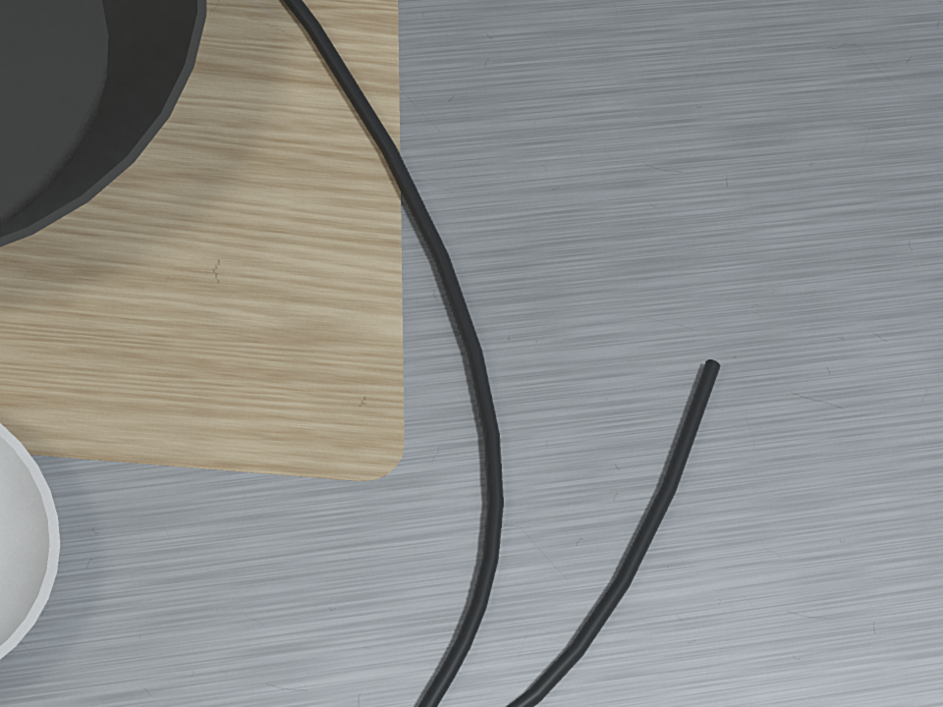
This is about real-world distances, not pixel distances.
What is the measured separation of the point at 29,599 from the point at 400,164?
0.683 ft

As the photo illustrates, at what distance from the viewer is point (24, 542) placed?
974mm

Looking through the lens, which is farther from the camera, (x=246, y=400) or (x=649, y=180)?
(x=649, y=180)

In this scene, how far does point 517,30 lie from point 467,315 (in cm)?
12.1

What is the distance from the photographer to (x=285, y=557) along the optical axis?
1004mm

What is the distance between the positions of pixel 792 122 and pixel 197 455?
25.0cm

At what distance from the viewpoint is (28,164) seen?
1052mm

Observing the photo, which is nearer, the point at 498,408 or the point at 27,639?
the point at 27,639

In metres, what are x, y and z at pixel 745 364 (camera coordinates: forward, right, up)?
(1.075, 0.089, -0.004)

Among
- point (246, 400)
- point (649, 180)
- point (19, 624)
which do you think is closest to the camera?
point (19, 624)

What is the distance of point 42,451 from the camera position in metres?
1.00

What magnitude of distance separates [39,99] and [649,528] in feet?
0.79

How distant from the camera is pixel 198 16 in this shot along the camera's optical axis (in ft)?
3.43

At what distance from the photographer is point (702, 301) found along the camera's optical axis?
3.557ft

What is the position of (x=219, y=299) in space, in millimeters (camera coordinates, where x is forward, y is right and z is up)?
(1046, -79, 17)

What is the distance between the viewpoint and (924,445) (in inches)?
42.26

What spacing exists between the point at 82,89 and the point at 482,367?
0.16 meters

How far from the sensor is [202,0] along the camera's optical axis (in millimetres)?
1048

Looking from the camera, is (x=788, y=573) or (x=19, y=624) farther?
(x=788, y=573)

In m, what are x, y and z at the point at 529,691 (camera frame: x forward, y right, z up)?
(0.992, 0.017, -0.101)

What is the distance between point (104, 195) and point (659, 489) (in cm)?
19.9

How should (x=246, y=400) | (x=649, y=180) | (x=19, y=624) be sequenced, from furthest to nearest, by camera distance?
(x=649, y=180)
(x=246, y=400)
(x=19, y=624)

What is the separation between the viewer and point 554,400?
105.3 cm
